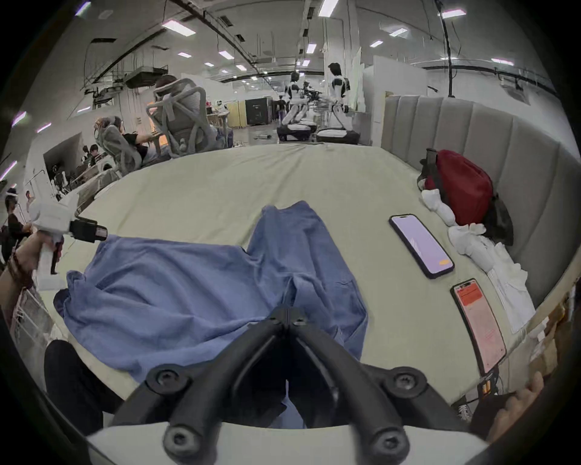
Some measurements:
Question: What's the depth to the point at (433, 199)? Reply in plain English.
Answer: The range from the camera to the point at (433, 199) is 34.6cm.

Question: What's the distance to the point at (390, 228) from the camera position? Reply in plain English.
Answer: The depth of the point at (390, 228) is 30.7cm.

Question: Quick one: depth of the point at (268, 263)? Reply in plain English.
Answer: The distance between the lens and the point at (268, 263) is 23.2cm.

